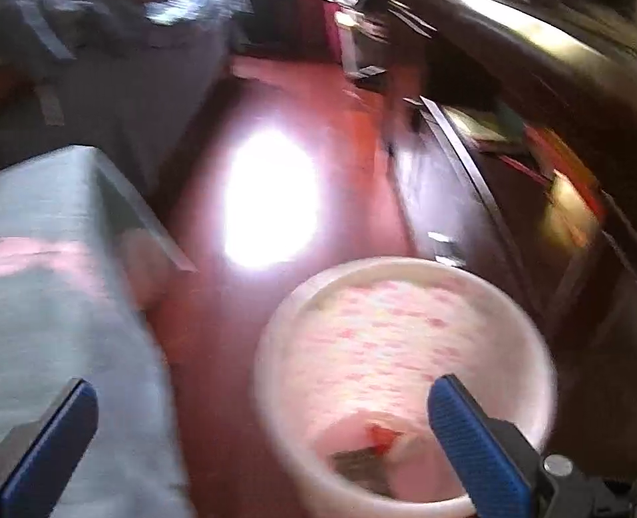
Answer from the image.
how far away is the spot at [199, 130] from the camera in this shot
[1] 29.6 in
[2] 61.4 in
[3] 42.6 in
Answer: 2
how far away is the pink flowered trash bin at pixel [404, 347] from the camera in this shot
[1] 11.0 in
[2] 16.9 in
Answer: 2
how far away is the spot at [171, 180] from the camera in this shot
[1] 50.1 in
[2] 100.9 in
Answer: 1
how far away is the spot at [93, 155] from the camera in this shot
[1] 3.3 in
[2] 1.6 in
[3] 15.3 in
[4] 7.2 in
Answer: 3
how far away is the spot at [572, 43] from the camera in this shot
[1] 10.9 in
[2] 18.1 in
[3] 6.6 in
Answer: 1
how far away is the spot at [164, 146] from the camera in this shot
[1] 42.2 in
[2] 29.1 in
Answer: 1
